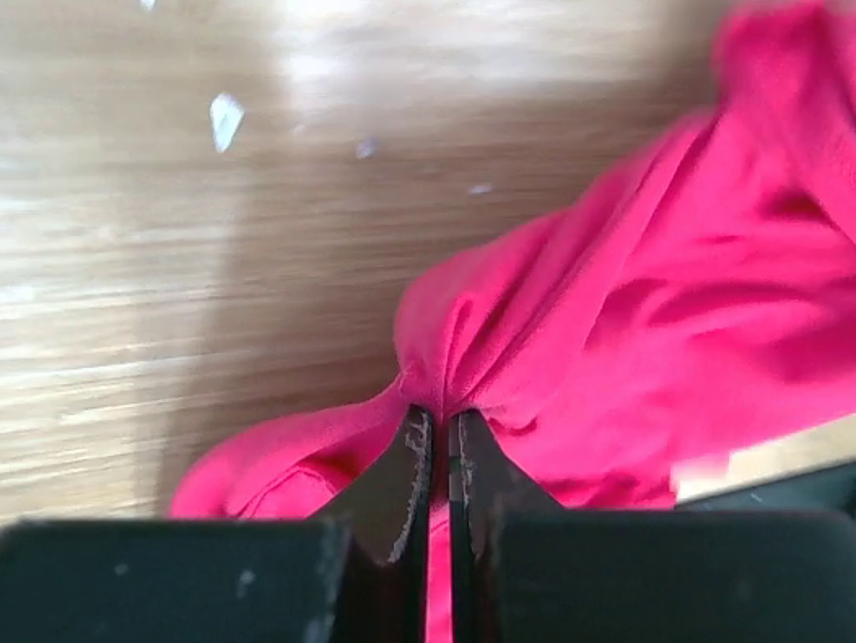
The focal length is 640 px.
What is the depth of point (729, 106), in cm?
24.1
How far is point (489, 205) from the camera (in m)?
0.254
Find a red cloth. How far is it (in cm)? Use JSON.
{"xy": [768, 272], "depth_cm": 26.1}
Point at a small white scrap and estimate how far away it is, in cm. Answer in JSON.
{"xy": [225, 109], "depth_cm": 20.6}
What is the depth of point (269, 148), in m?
0.216
